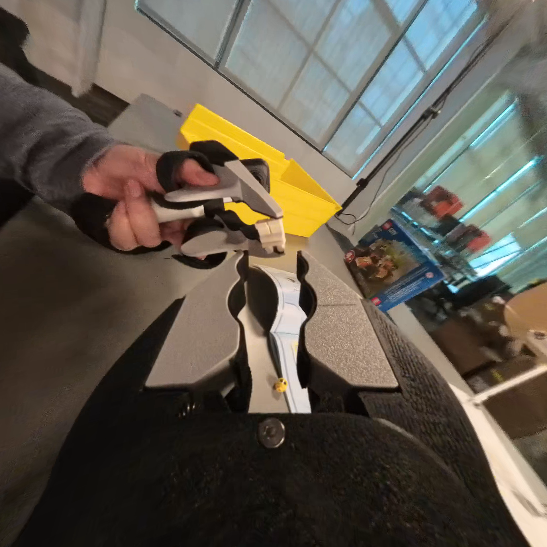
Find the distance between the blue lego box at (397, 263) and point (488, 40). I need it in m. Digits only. 4.03
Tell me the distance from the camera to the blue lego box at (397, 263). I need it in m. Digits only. 0.48
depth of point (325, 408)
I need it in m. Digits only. 0.06
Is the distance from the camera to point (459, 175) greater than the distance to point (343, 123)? Yes.
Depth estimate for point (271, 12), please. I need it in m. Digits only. 2.15
